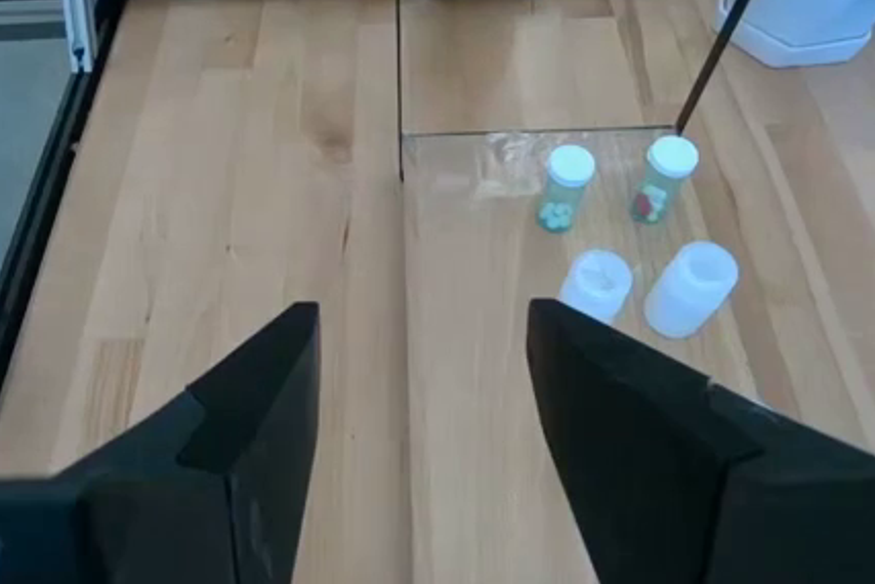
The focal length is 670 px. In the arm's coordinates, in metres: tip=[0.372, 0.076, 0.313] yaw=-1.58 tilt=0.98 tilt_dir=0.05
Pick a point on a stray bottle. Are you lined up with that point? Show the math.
Stray bottle: pixel (673, 154)
Going straight down, the gripper lands at: (441, 571)
Offset right in the picture ≈ 0.149 m
Offset up in the picture ≈ 0.208 m
Picture right, in the arm's axes = (cos(yaw), sin(yaw)) = (cos(-1.58), sin(-1.58)) = (-0.009, -1.000)
Picture up, in the arm's axes = (-sin(yaw), cos(yaw)) = (1.000, -0.009)
Move = offset right × picture right + offset up × picture up = 0.149 × (-0.009, -1.000) + 0.208 × (1.000, -0.009) = (0.207, -0.151) m
Goal = tip + move = (0.372, 0.076) + (0.207, -0.151) = (0.579, -0.075) m
Distance to move = √(0.207² + (-0.151)²) = 0.256 m
Lined up (within 0.02 m)? 0.256 ≥ 0.02, so no
